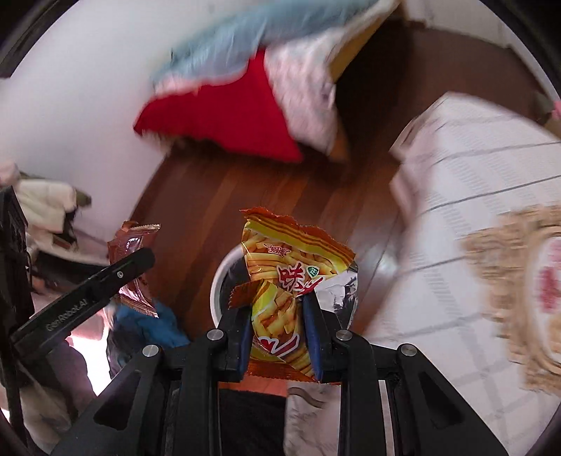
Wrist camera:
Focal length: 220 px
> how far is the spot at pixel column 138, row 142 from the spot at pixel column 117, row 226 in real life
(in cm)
68.6 centimeters
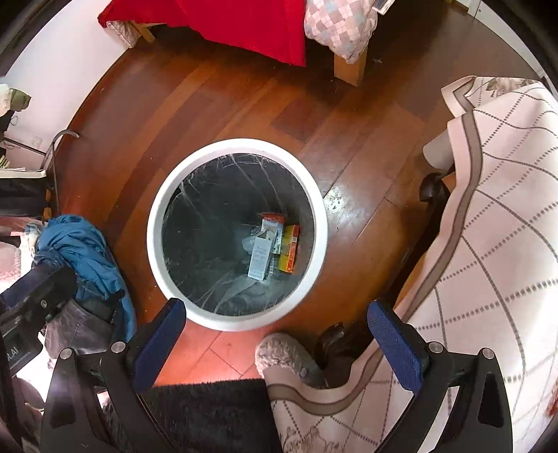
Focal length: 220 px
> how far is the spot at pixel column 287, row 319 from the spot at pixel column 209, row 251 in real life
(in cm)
24.6 centimeters
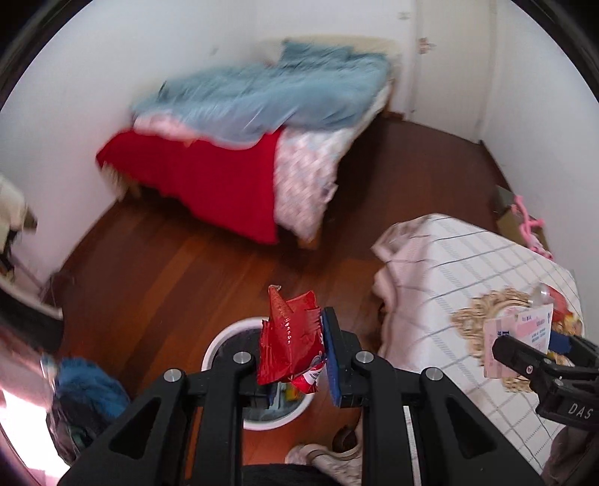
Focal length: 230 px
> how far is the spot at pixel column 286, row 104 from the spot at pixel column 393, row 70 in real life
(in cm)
206.5 centimeters
